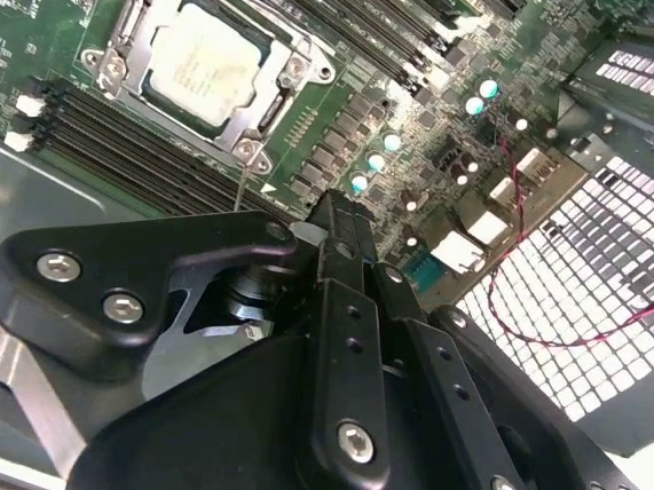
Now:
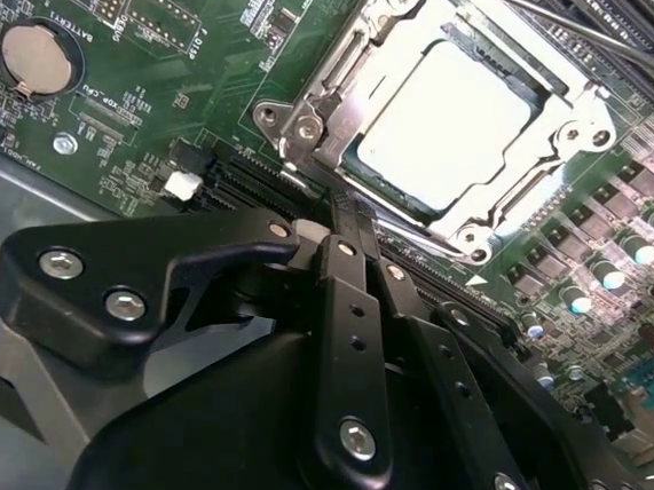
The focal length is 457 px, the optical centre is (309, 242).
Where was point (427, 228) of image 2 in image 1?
[214, 142]
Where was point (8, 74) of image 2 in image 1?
out of view
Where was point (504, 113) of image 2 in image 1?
[244, 54]
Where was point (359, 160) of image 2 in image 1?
[153, 89]
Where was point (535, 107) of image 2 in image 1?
[266, 49]
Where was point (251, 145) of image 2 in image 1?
[85, 82]
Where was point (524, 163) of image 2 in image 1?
[270, 91]
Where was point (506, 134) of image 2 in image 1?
[250, 69]
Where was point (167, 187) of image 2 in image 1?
[18, 106]
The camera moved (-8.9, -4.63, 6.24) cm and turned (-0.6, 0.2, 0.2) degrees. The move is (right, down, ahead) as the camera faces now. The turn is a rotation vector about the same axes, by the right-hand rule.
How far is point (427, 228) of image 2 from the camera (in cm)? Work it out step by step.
In image 1: (214, 142)
Lens distortion: small
Without the rotation = (214, 142) rotated by (0.6, -0.2, -0.2) degrees = (212, 137)
Parallax in x = 212 - 427 = -215 px
Pixels from centre = 212 - 309 = -97 px
Depth = (focal length * move right - pixels from centre * move ahead) / parallax = (457 * (-8.9) - (-97) * 6.24) / (-215) = (-4067.3 - (-605.28)) / (-215) = -3462.02 / (-215) = 16.1 cm
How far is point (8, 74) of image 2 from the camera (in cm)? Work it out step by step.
In image 1: out of view, so can't triangulate
Estimated depth ~ 14.1 cm
